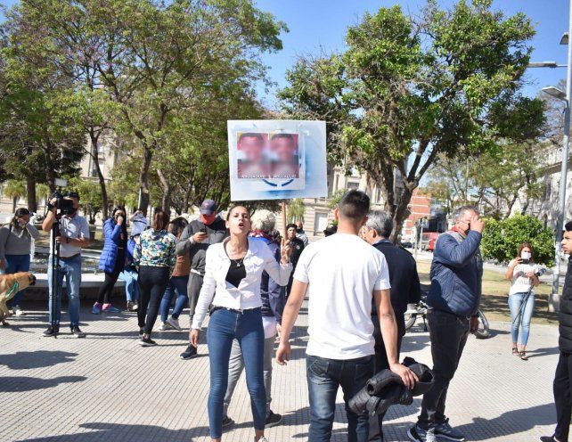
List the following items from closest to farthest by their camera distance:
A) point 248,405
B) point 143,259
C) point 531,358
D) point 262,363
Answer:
point 262,363
point 248,405
point 143,259
point 531,358

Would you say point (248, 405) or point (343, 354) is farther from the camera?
point (248, 405)

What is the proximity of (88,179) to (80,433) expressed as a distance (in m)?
62.9

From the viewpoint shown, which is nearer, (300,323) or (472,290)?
(472,290)

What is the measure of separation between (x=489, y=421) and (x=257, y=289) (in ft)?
9.52

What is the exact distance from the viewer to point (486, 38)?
1316 centimetres

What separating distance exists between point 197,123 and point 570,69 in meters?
11.6

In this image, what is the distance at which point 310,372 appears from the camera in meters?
3.34

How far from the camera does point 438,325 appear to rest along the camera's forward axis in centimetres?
478

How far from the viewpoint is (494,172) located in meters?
40.5

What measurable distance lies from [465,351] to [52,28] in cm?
1649

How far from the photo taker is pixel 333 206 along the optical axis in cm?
6494

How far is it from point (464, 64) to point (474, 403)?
9447mm

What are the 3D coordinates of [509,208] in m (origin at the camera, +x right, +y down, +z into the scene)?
(17.17, -0.93, 43.47)

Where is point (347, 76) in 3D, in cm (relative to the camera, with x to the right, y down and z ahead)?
(153, -358, 1397)

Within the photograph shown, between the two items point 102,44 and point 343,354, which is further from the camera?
point 102,44

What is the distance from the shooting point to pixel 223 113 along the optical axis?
20.9 meters

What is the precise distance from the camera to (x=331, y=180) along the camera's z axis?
227ft

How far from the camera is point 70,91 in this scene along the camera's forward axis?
61.5ft

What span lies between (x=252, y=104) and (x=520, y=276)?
1525cm

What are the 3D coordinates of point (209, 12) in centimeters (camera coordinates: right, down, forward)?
(-249, -683, 1847)

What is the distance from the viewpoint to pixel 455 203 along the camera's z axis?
46812 millimetres

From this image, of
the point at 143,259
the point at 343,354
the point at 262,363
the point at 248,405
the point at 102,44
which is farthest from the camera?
the point at 102,44
